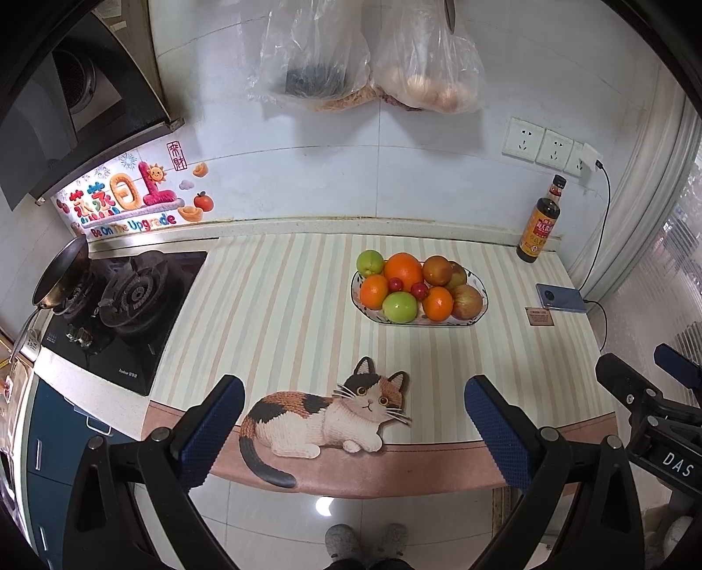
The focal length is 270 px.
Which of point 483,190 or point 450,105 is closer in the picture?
point 450,105

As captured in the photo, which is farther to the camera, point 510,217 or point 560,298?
point 510,217

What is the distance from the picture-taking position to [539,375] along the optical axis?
16.15 inches

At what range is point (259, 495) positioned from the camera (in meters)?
0.868

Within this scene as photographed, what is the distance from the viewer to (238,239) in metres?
0.650

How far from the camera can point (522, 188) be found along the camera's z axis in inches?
19.51

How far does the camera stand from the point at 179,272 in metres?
0.585

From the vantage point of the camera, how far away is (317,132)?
44.9cm

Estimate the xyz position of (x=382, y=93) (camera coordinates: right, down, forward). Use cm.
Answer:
(4.9, -34.1, 34.9)

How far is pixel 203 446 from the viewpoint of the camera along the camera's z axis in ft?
0.227

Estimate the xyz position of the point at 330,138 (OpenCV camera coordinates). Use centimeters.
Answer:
(-4.4, -31.4, 46.0)

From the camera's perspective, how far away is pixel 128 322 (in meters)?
0.462

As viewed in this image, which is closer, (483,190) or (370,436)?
(370,436)

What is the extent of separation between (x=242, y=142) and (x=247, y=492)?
1251 millimetres

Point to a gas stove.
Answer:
(119, 307)

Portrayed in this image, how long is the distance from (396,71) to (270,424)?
57.6cm

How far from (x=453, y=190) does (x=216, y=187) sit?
553 mm

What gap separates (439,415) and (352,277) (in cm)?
32.2
